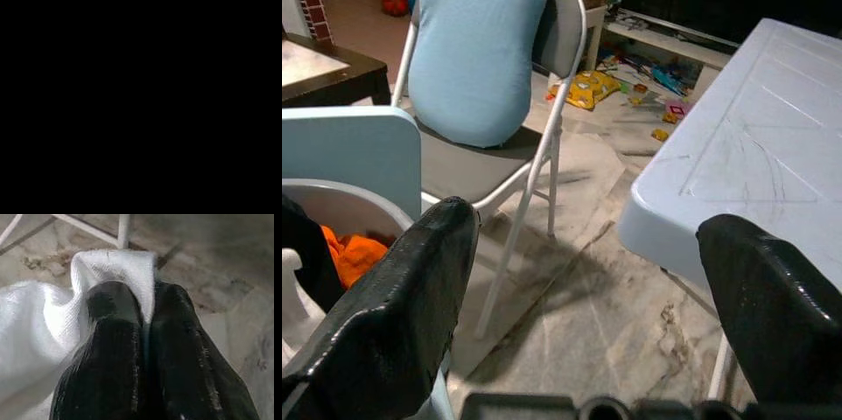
Input: Say the depth of the spot at <79, 255>.
A: 69 millimeters
B: 101 millimeters
Output: B
Input: The spot at <181, 361> — depth?
A: 65 millimeters
B: 110 millimeters
C: 38 millimeters
Output: A
Input: Q: distance between the spot at <62, 258> and the spot at <238, 273>?
A: 487 millimeters
B: 1038 millimeters
C: 228 millimeters
D: 2212 millimeters
Output: A
Input: Please tell me the depth of the spot at <62, 258> as seen from the camera.
A: 1046 millimeters
B: 99 millimeters
C: 217 millimeters
D: 476 millimeters
Output: A
Input: Compute the depth of the spot at <177, 341> in camera coordinates.
A: 47 millimeters
B: 99 millimeters
C: 33 millimeters
D: 69 millimeters
Output: D
Input: Please give distance of the spot at <79, 255> from the spot at <181, 361>.
A: 50 millimeters
B: 71 millimeters
C: 103 millimeters
D: 35 millimeters
Output: A
Input: Which is the far one, the spot at <47, 240> or the spot at <238, 273>?
A: the spot at <47, 240>
B: the spot at <238, 273>
Output: A
